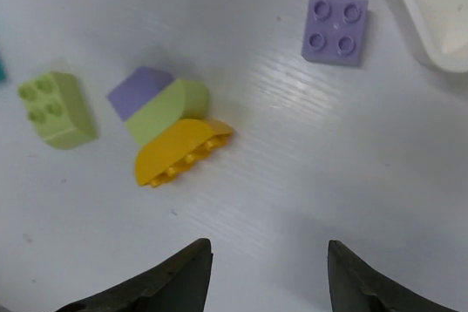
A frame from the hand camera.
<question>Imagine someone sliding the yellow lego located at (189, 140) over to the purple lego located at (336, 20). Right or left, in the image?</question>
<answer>right</answer>
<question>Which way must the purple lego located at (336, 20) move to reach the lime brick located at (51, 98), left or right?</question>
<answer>left</answer>
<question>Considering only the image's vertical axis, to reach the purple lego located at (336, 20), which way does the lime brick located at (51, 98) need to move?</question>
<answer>up</answer>
